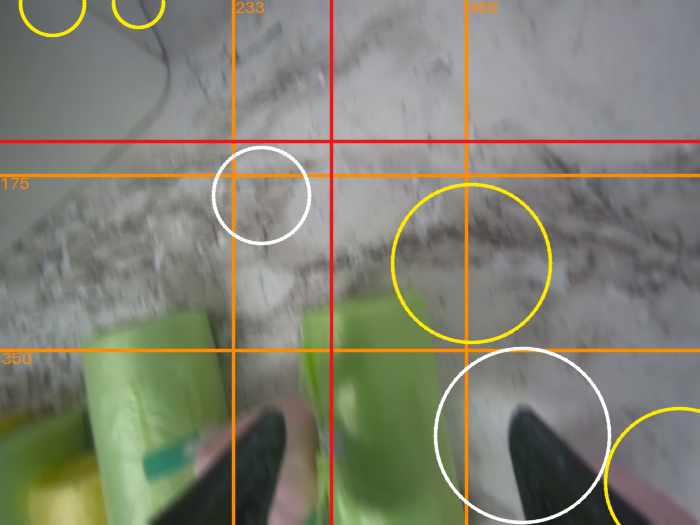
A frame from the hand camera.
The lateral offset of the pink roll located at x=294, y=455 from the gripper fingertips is 39 mm to the left.
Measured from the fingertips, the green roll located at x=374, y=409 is 8 mm away.
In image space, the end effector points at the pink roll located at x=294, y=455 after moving down.
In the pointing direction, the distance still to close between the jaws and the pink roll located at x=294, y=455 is 11 mm.
